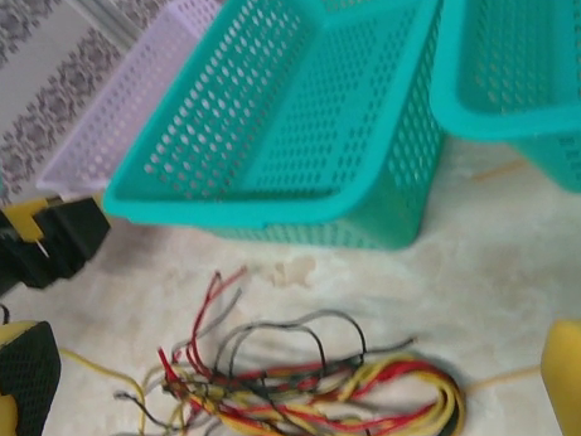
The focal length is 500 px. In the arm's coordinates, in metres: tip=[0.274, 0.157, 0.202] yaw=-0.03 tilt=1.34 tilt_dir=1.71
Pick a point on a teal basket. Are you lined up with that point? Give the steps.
Teal basket: at (293, 132)
Where the gripper would land if lowered vertically: below the picture
Error right in the picture ≈ -0.127 m
Error up in the picture ≈ 0.328 m
Picture right, in the arm's axes = (cos(yaw), sin(yaw)) = (cos(-0.03), sin(-0.03)) = (1.000, -0.030)
Picture up, in the arm's axes = (-sin(yaw), cos(yaw)) = (0.030, 1.000)
Move = error right × picture right + error up × picture up = -0.127 × (1.000, -0.030) + 0.328 × (0.030, 1.000) = (-0.117, 0.332) m
Target = tip + move = (0.274, 0.157) + (-0.117, 0.332) = (0.157, 0.489) m
Length of the move = √((-0.117)² + 0.332²) = 0.352 m
Lined up (within 0.02 m)? 0.352 ≥ 0.02, so no
